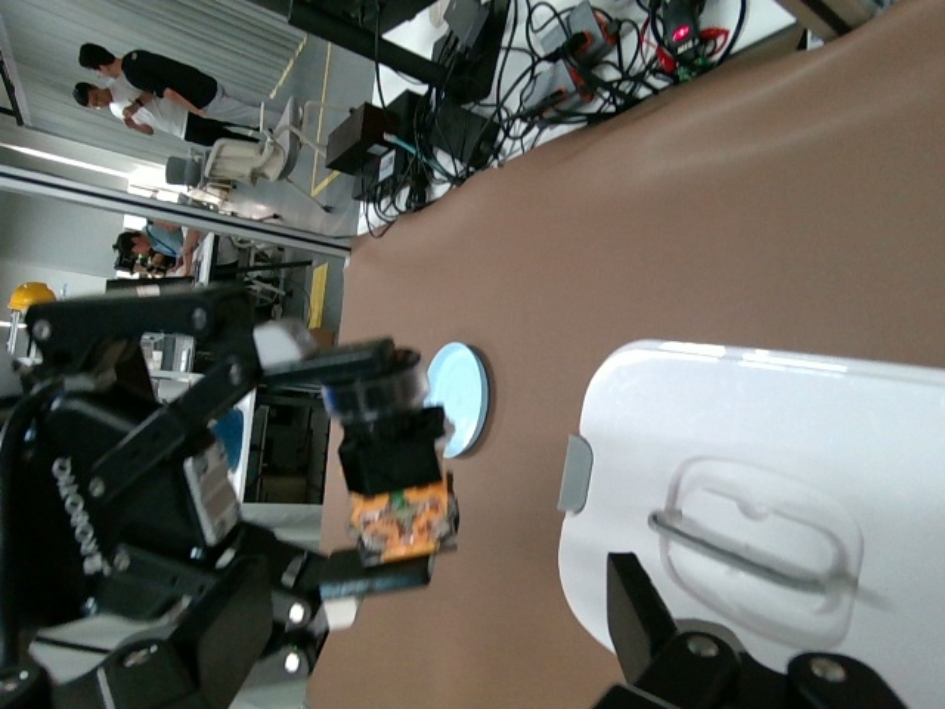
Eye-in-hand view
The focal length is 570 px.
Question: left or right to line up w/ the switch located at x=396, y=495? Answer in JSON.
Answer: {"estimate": "left"}

